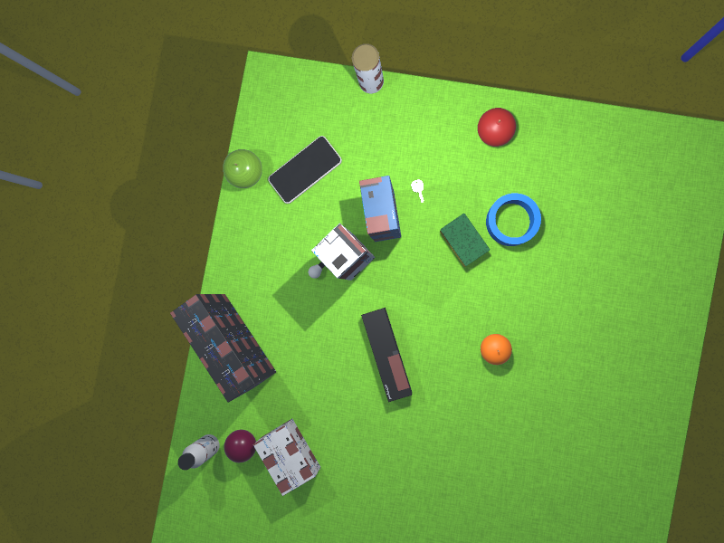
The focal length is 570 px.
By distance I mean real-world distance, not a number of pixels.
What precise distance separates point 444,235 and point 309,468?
542 mm

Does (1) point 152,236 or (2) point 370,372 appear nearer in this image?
(2) point 370,372

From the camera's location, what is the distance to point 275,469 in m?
1.145

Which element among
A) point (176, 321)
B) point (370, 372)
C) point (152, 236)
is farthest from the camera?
point (152, 236)

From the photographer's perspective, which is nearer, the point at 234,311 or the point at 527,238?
the point at 527,238

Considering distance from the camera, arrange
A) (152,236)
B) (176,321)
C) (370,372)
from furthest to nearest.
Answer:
(152,236) > (370,372) > (176,321)

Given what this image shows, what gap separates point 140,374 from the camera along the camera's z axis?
81.48 inches

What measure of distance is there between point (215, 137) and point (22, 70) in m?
0.816

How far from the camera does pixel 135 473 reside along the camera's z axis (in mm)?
2058

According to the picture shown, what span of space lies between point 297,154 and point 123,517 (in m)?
1.590

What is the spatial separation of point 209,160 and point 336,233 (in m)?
1.221

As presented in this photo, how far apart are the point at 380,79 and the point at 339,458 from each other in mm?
795

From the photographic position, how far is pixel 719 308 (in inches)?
73.33

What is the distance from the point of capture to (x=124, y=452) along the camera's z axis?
2.066 meters

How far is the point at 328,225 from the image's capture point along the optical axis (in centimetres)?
121.9

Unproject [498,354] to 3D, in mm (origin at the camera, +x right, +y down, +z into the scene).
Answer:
(268, 163, 1115)

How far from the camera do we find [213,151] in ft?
6.790

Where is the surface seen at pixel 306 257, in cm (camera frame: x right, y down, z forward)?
(-12.0, -3.0, 122.1)

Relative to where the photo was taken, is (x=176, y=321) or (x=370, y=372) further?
(x=370, y=372)

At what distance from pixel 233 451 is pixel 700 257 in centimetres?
101.8

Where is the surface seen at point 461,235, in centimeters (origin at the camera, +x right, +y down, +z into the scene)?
(20.1, -7.2, 114.9)

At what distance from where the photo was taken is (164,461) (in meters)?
2.048

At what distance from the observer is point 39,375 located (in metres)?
2.112
